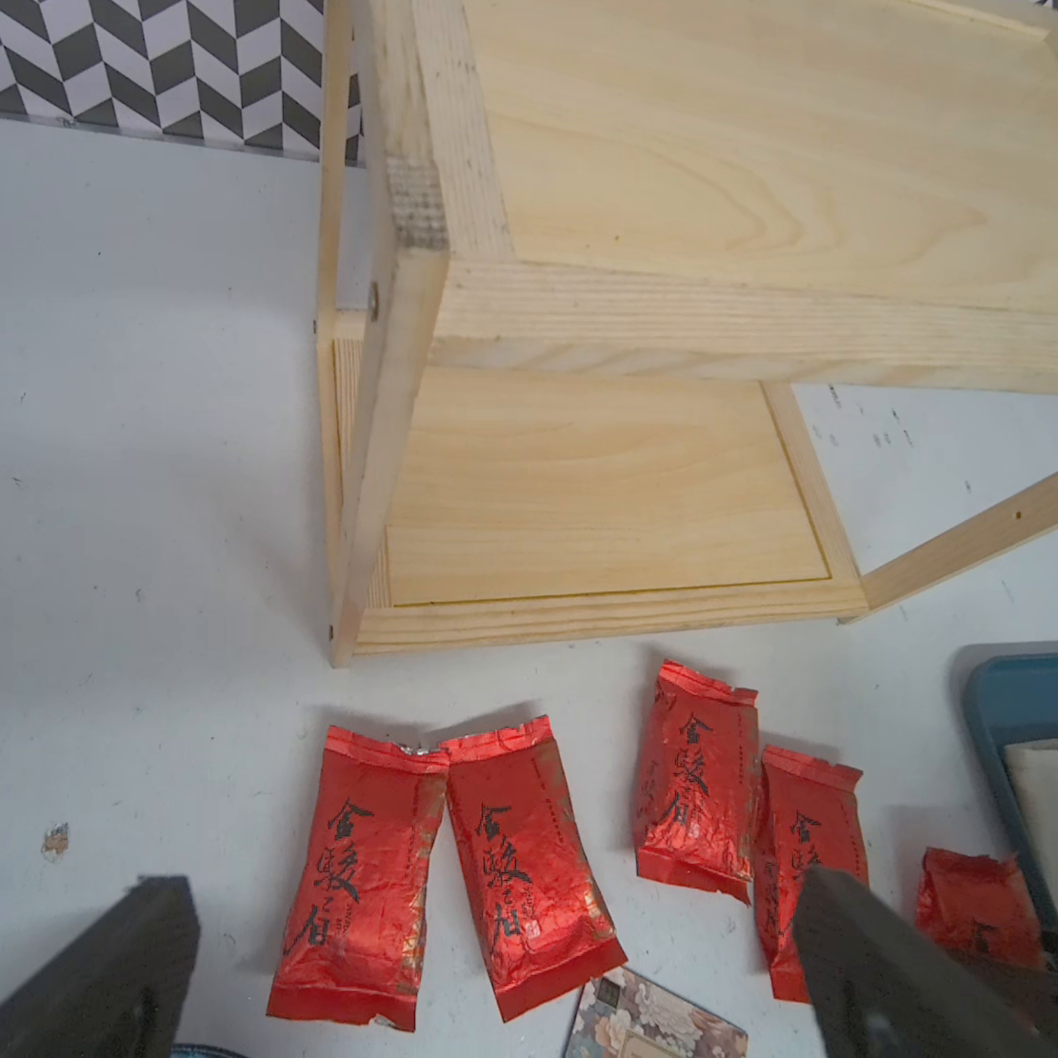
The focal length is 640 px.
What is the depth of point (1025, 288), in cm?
18.3
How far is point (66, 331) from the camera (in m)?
0.34
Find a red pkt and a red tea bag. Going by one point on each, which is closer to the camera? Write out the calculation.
Red pkt: at (349, 972), depth ~ 24.2 cm
Red tea bag: at (699, 750), depth ~ 30.4 cm
Compare the depths: 24.2 < 30.4
Closer: red pkt
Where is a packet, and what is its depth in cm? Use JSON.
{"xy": [978, 917], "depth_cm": 30.7}
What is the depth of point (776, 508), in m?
0.38
